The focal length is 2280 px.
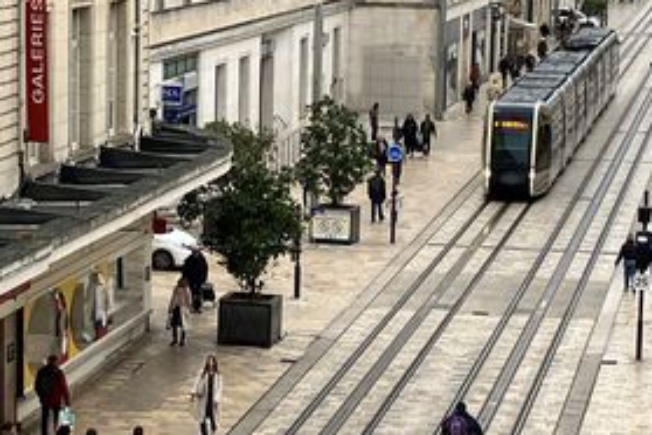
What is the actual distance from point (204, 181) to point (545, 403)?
21.7 feet

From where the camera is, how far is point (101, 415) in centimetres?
3474

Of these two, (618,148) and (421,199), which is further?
(618,148)

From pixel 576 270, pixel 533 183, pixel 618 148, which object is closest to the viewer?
pixel 576 270

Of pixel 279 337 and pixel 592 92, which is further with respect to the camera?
pixel 592 92

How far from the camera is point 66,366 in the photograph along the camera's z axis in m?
35.6

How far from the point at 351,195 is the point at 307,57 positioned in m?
14.2

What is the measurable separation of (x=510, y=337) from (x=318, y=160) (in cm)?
1012

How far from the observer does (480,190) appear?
208 ft

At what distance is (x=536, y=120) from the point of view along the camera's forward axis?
61.5 m

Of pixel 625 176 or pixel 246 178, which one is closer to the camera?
pixel 246 178

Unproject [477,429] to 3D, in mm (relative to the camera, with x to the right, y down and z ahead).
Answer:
(2014, 2807, 30306)

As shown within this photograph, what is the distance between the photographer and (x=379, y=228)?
183 feet

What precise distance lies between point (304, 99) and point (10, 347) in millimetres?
41952

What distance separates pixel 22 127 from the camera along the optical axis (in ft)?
110

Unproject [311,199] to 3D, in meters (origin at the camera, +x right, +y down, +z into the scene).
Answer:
(-0.35, -0.44, 56.96)

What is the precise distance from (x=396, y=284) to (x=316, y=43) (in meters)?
28.0

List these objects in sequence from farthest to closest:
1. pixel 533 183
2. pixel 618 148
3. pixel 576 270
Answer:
1. pixel 618 148
2. pixel 533 183
3. pixel 576 270

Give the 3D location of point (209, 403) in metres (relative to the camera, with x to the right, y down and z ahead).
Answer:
(-1.70, 2.71, 33.15)

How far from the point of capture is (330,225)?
173 ft

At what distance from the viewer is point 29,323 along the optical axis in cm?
3379

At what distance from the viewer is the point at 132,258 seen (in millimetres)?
40245

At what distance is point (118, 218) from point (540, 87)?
35513 millimetres
